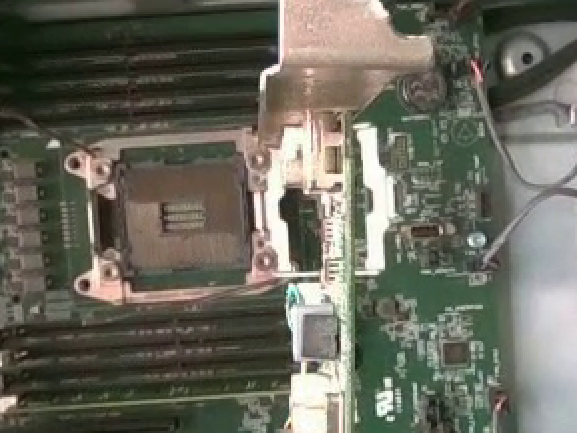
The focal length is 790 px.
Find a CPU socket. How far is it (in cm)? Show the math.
Pixel: (180, 230)
Edges: (89, 224), (268, 209)
Size in pixels = sqrt((268 - 89)**2 + (224 - 209)**2) = 180 px
Actual size ~ 8.1 cm
Depth = focal length * actual size / size in pixels = 790 * 8.1 / 180 = 35.5 cm
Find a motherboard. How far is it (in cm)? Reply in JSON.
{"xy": [96, 300], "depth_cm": 36.1}
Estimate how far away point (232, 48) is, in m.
0.354
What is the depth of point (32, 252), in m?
0.354
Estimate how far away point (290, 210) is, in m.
0.353
